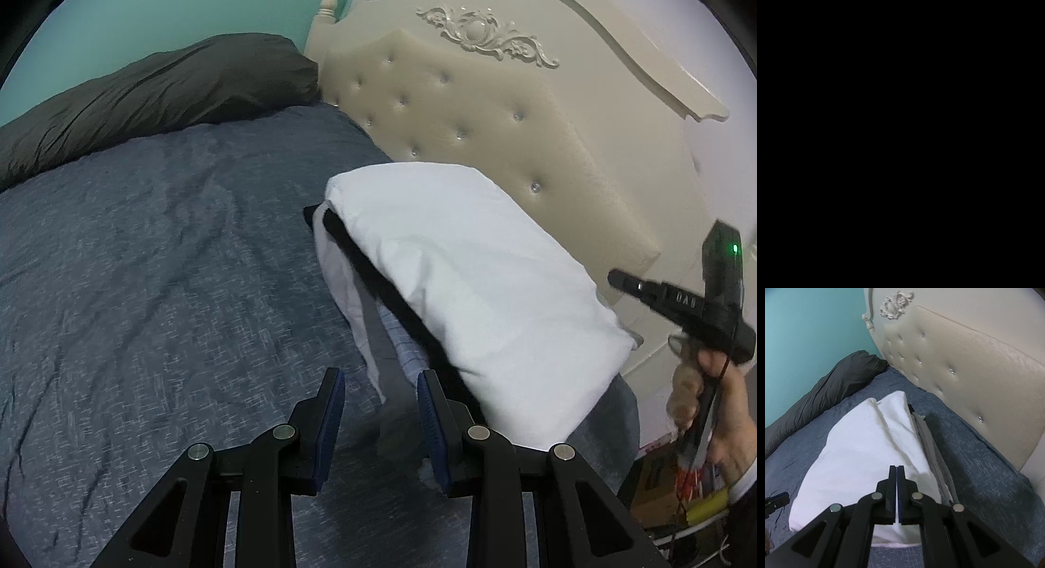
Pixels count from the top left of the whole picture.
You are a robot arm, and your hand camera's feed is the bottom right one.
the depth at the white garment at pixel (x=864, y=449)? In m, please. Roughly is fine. 0.21 meters
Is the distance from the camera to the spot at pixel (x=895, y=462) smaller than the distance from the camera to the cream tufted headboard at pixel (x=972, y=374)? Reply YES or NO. YES
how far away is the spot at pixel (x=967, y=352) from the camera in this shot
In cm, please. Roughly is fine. 19 centimeters
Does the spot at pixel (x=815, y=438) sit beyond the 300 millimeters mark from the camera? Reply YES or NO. YES
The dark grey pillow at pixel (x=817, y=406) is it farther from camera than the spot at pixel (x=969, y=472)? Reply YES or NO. YES
